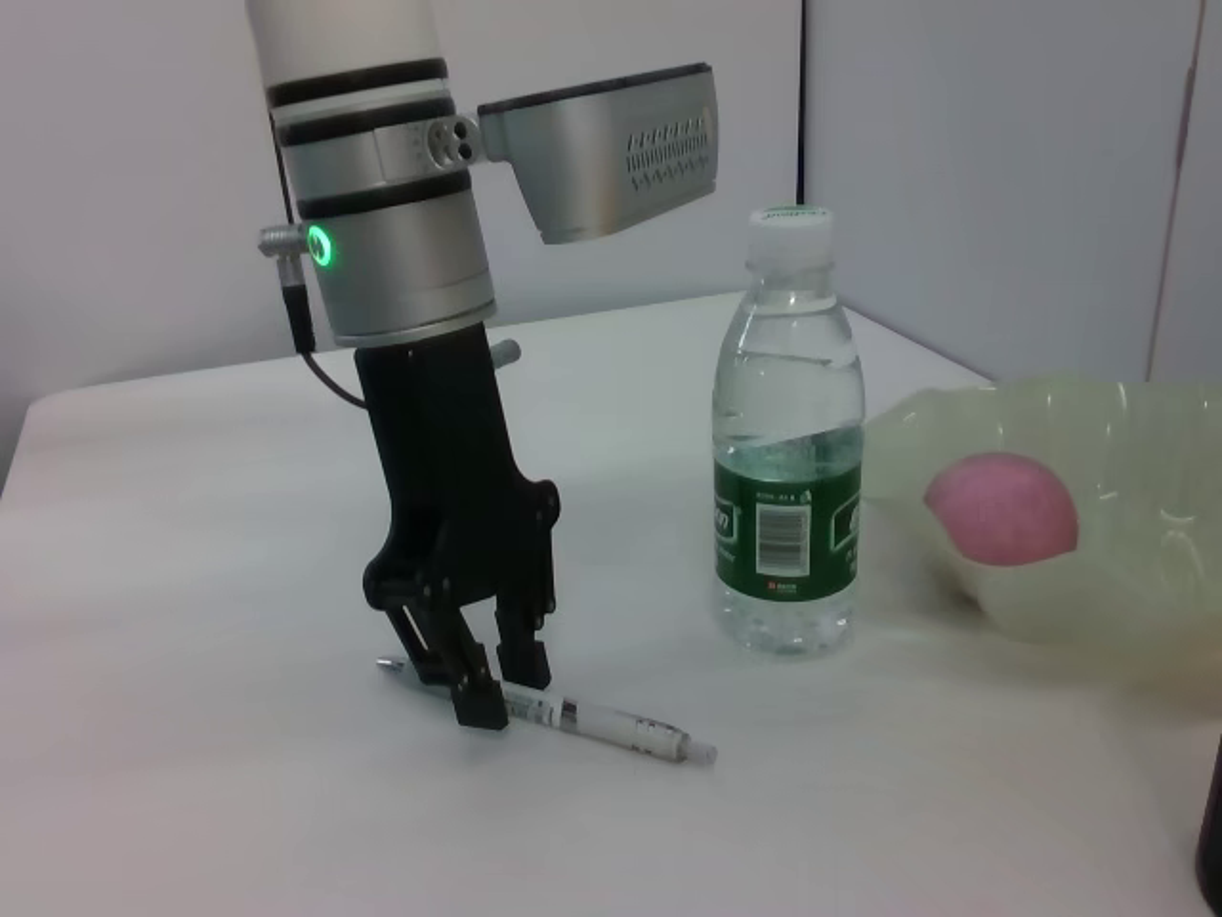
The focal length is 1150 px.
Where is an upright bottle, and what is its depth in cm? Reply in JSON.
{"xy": [787, 438], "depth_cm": 43.9}
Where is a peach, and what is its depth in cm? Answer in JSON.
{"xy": [1001, 511], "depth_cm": 48.6}
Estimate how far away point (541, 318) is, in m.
0.952
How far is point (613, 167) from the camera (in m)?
0.352
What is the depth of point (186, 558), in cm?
58.7
